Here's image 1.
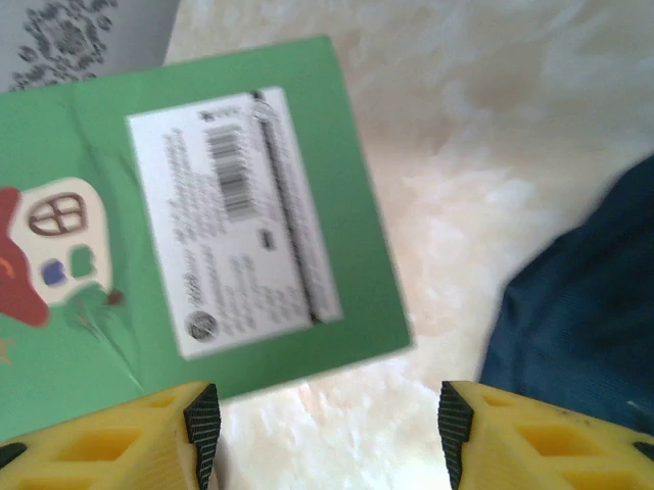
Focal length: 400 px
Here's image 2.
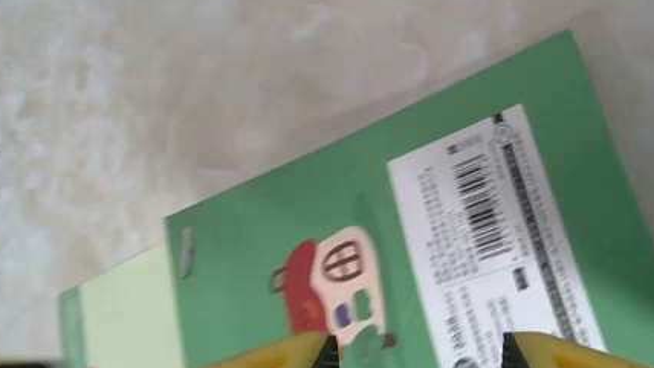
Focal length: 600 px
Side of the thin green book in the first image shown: left.
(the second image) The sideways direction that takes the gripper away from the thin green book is left.
